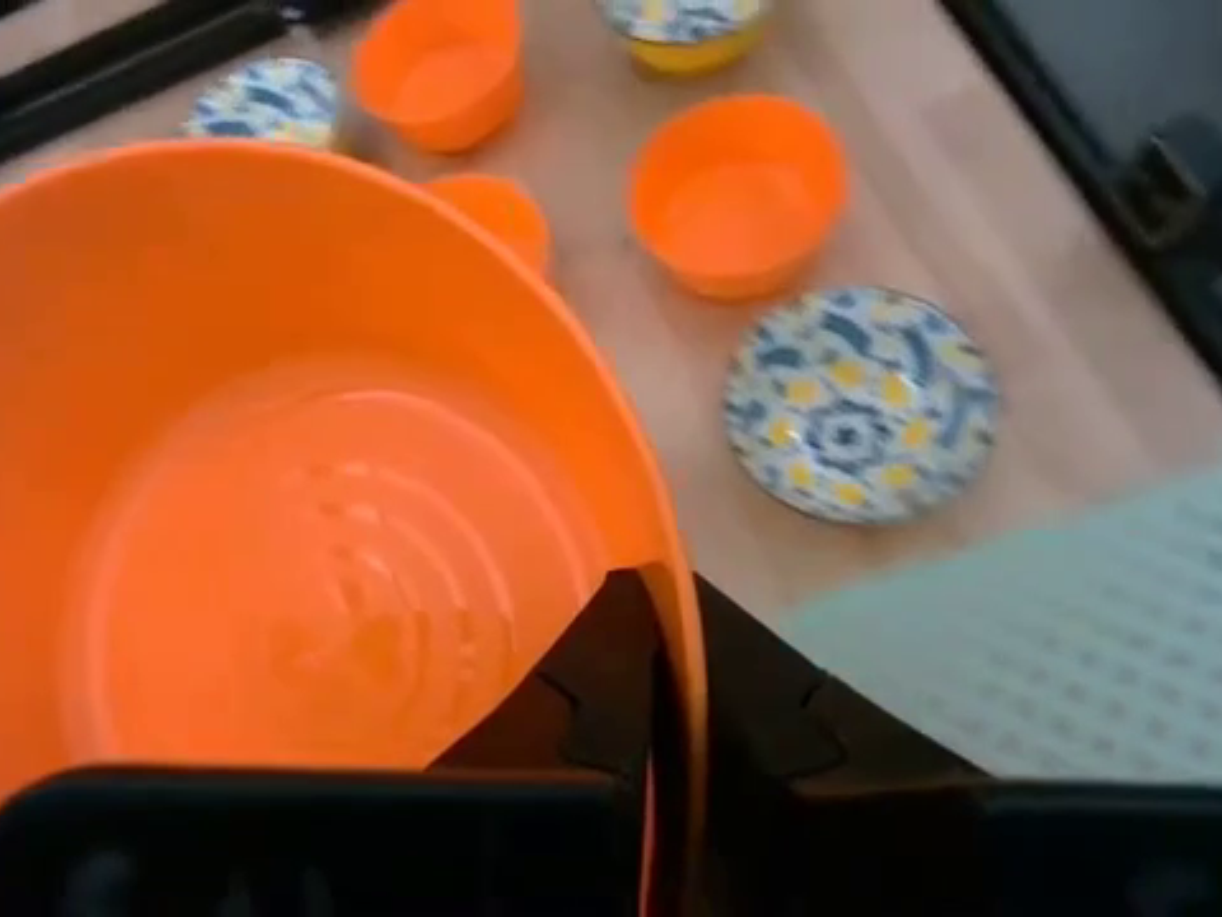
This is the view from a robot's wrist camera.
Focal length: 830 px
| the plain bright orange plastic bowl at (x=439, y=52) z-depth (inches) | 23 |
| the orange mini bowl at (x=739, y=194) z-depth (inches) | 20 |
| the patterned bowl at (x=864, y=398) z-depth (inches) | 17 |
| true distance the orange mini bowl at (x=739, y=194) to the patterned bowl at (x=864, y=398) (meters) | 0.16 |
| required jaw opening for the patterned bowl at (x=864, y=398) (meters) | 0.12 |
